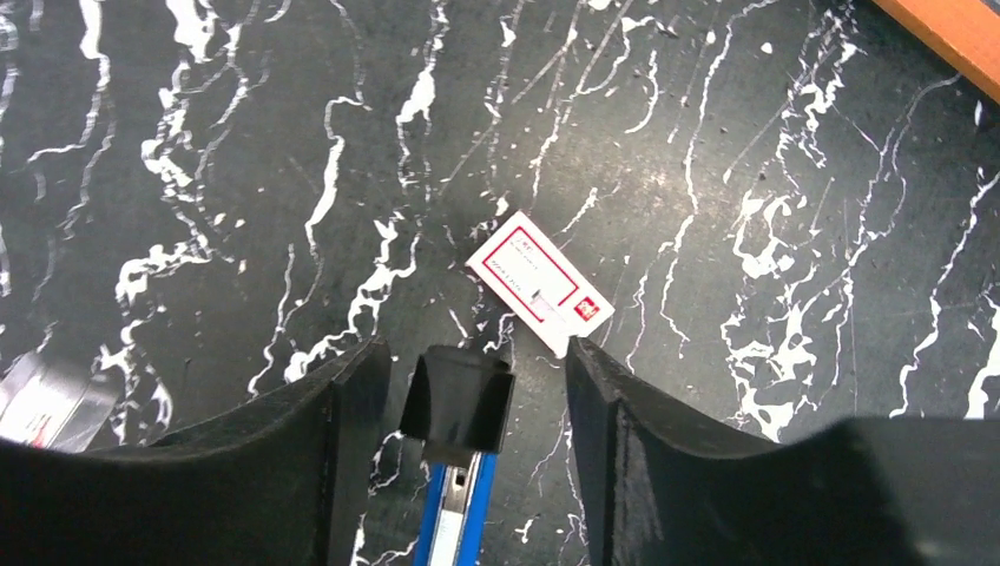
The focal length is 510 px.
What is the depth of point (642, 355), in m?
0.271
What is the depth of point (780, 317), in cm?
26.1
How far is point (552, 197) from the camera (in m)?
0.261
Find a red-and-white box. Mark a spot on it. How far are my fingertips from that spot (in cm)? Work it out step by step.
Where the fingertips would meet: at (473, 348), depth ≈ 14.9 cm
Red-and-white box: at (519, 262), depth ≈ 25.2 cm
Ahead = object depth - fingertip depth = 25.2 - 14.9 = 10.3 cm
Right of the fingertips ≈ 1.7 cm
Down from the fingertips ≈ -3.0 cm
Total distance = √(ahead² + right² + down²) = √(10.3² + 1.7² + (-3.0)²) = 10.9 cm
